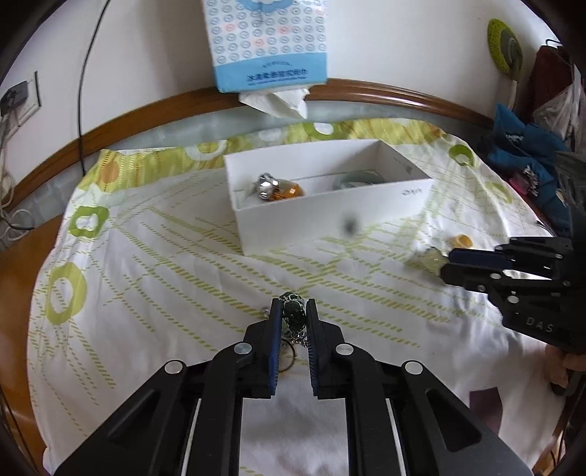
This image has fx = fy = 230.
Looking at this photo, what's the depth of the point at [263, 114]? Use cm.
31.7 cm

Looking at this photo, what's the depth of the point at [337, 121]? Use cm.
35.7 cm

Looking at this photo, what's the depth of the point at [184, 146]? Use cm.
30.0 cm

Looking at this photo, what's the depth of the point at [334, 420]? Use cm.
9.5 cm

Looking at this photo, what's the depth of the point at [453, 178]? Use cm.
27.5 cm

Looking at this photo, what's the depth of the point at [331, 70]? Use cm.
29.2 cm

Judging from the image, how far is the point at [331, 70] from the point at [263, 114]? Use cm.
14.5 cm

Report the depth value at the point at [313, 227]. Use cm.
17.5 cm

